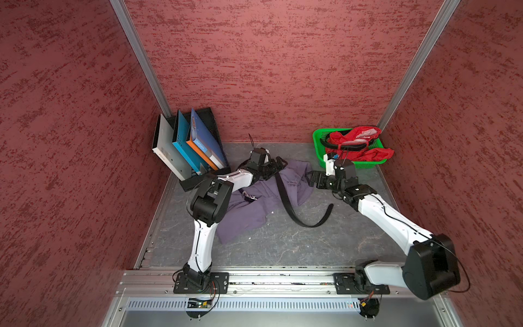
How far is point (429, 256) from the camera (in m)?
0.414
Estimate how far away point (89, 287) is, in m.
0.624
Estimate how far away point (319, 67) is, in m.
0.893
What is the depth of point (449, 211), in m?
0.729
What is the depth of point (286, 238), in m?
0.867
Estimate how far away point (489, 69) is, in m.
0.601
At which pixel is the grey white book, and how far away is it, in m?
(163, 147), 0.835 m
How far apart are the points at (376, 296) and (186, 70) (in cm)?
122.0
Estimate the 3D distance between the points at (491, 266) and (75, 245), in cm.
123.7
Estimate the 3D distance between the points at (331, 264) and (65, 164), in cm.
95.0
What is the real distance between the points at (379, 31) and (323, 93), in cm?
32.2
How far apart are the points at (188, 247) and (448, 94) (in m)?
1.189
